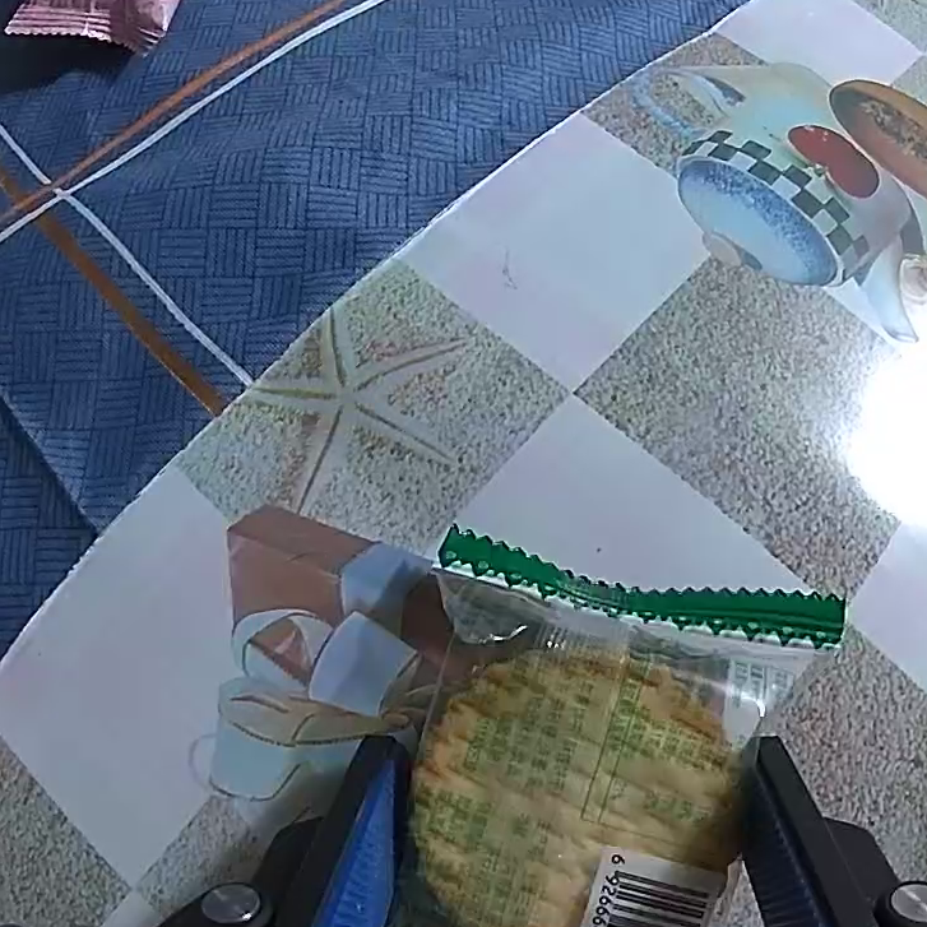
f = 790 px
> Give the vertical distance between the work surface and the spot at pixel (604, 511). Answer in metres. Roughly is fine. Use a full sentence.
The spot at pixel (604, 511) is 0.00 metres above the work surface.
